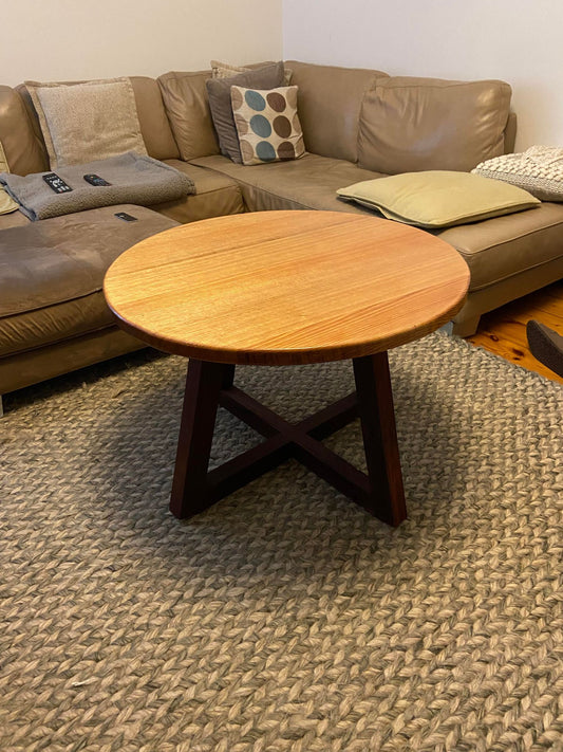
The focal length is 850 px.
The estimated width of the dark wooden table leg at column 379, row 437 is 7cm.
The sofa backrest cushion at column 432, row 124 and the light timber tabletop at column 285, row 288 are 136cm apart.
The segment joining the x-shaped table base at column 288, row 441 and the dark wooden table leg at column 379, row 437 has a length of 28cm.
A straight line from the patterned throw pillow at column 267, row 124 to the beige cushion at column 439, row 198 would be 104cm long.
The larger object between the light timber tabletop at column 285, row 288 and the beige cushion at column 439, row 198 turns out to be the light timber tabletop.
